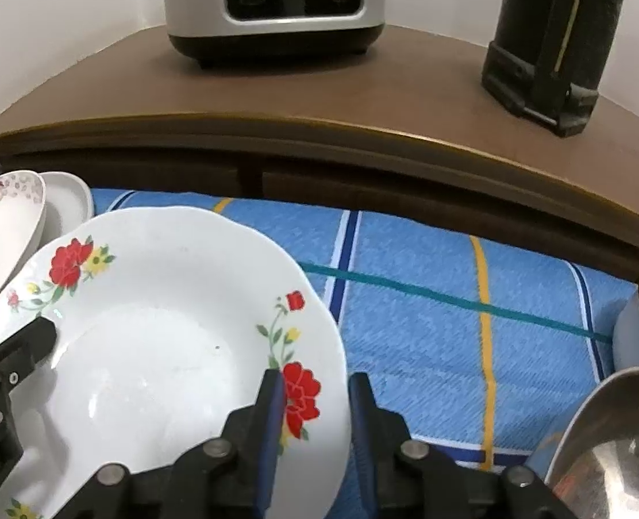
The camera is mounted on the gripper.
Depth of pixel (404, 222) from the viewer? 19.3 centimeters
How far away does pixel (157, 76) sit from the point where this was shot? 20.9 centimeters
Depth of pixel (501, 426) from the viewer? 12.4 centimeters
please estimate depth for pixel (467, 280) 17.2 centimeters
